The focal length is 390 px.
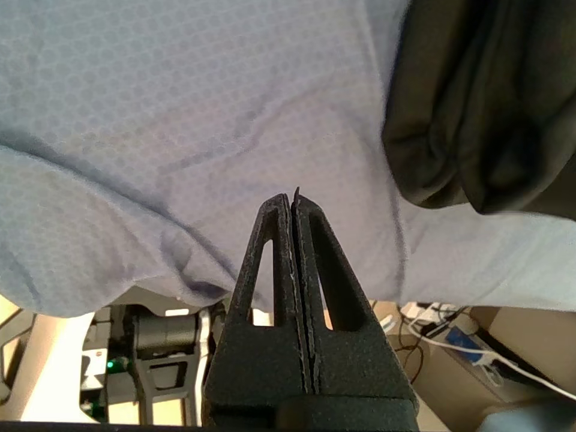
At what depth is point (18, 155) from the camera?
189 mm

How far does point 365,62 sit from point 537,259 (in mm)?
333

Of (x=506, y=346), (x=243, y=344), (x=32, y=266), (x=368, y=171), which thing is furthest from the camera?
(x=506, y=346)

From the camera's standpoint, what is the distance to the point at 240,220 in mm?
296

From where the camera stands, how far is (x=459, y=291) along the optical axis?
0.450m

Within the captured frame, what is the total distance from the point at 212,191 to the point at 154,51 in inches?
3.78

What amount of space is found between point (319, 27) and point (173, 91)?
9.9cm

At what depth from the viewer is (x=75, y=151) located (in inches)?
8.27

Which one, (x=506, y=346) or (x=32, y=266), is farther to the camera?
(x=506, y=346)

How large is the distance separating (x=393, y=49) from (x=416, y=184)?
10.1 centimetres

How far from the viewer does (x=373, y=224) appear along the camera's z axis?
35.5 cm

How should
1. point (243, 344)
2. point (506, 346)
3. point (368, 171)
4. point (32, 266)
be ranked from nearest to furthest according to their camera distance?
point (243, 344) < point (32, 266) < point (368, 171) < point (506, 346)

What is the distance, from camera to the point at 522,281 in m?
0.473

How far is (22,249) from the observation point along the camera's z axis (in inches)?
8.56

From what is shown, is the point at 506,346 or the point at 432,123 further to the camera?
the point at 506,346

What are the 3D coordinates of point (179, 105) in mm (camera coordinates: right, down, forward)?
(-65, -66, 228)

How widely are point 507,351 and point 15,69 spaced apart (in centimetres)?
139.5

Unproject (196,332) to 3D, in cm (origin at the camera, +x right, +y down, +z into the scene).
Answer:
(-18.1, 22.8, 75.1)

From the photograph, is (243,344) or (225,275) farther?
(225,275)

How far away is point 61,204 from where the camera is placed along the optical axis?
8.51 inches

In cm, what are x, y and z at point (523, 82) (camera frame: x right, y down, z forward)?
(13.9, -7.9, 24.5)

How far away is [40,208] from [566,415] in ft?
4.797

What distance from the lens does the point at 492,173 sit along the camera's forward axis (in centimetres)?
28.0
